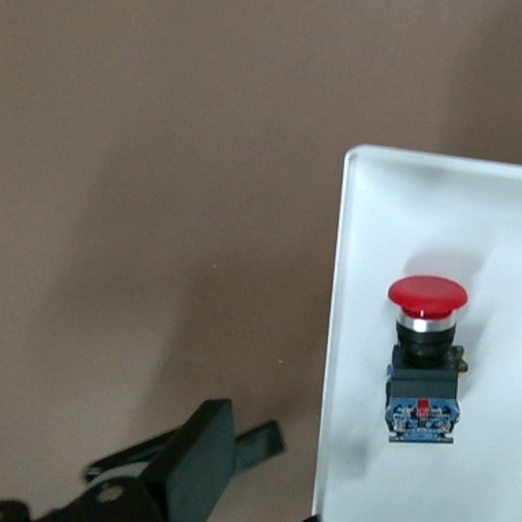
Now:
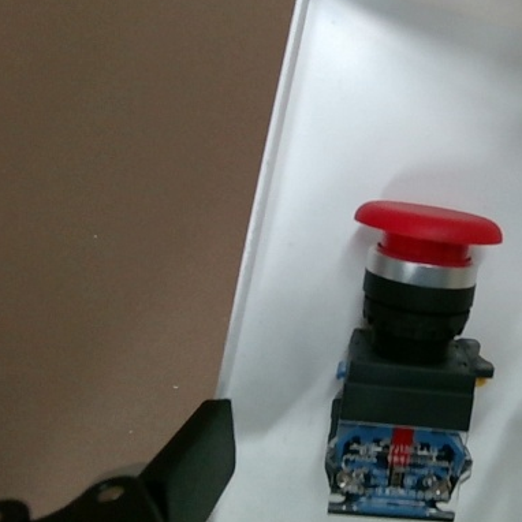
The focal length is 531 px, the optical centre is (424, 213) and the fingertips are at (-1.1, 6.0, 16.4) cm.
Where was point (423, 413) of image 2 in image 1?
[432, 392]
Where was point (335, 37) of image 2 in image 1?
[368, 185]
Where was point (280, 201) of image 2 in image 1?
[346, 280]
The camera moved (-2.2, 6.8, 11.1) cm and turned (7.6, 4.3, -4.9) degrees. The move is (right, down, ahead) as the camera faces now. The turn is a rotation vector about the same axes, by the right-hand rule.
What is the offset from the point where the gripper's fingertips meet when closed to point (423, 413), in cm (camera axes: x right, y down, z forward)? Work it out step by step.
Same point in image 1: (432, 392)
Lens distortion: small
Without the rotation = (432, 392) rotated by (-7.6, -4.3, 4.9) degrees = (372, 473)
Shift in y = 473 - 413 = 60 px
Pixels from centre = 473 - 213 = 260 px
Depth = (focal length * move down - pixels from centre * move ahead) / shift = (531 * 6.8 - 260 * 11.1) / 60 = (3610.8 - 2886) / 60 = 724.8 / 60 = 12.1 cm
Right of the camera = (x - centre x) * depth / focal length = (423 - 424) * 12.1 / 531 = 0.0 cm
Down from the camera = (y - centre y) * depth / focal length = (413 - 213) * 12.1 / 531 = 4.6 cm
From the fingertips = (right, down, depth) - fingertips = (0.0, 4.6, 12.1) - (-1.1, 6.0, 16.4) = (1.1, -1.4, -4.3) cm
Between the fingers? no
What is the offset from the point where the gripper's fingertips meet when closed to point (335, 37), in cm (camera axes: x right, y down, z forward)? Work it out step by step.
Same point in image 1: (368, 185)
Lens distortion: small
Without the rotation = (368, 185) rotated by (-7.6, -4.3, 4.9) degrees = (327, 249)
Shift in y = 249 - 37 = 212 px
Pixels from centre = 249 - 213 = 36 px
Depth = (focal length * move down - pixels from centre * move ahead) / shift = (531 * 6.8 - 36 * 11.1) / 212 = (3610.8 - 399.6) / 212 = 3211.2 / 212 = 15.1 cm
Right of the camera = (x - centre x) * depth / focal length = (335 - 424) * 15.1 / 531 = -2.5 cm
Down from the camera = (y - centre y) * depth / focal length = (37 - 213) * 15.1 / 531 = -5.0 cm
From the fingertips = (right, down, depth) - fingertips = (-2.5, -5.0, 15.1) - (-1.1, 6.0, 16.4) = (-1.4, -11.0, -1.3) cm
Between the fingers? no
